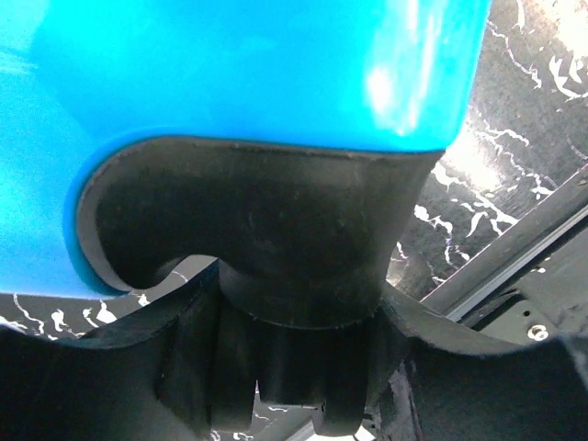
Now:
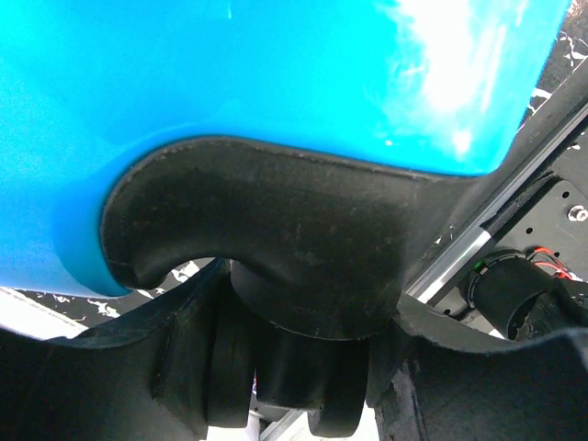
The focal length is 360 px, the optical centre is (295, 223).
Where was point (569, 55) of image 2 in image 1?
[535, 189]
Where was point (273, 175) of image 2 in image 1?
moved
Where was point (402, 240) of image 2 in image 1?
moved
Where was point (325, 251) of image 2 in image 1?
moved
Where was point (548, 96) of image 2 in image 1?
[515, 221]
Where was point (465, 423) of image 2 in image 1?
on the gripper
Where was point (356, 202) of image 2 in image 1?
moved
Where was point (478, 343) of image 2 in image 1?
on the gripper
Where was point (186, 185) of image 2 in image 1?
moved
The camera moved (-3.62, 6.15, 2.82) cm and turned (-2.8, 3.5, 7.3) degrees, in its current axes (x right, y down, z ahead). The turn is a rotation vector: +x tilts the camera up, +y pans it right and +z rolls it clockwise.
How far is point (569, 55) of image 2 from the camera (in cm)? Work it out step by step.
In image 1: (535, 189)
Lens distortion: small
Without the rotation = (535, 189) rotated by (2.8, -3.5, -7.3) degrees = (499, 145)
Shift in y = 145 − 55 = 90 px
Pixels from centre = 145 − 223 = -78 px
Depth = (focal length × move down − pixels from centre × move ahead) ÷ shift = (360 × 6.15 − (-78) × 2.82) ÷ 90 = (2214 − (-219.96)) ÷ 90 = 2433.96 ÷ 90 = 27.0 cm
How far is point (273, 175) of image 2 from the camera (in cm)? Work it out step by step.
In image 1: it moved, so can't triangulate
Depth ≈ 6.7 cm
